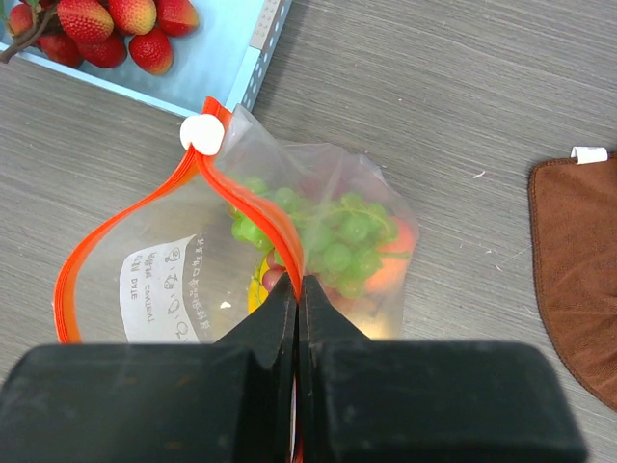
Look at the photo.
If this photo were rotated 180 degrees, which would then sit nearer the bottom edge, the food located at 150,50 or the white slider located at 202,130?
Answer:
The food.
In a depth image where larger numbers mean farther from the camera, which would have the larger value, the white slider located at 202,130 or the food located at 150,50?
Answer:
The food.
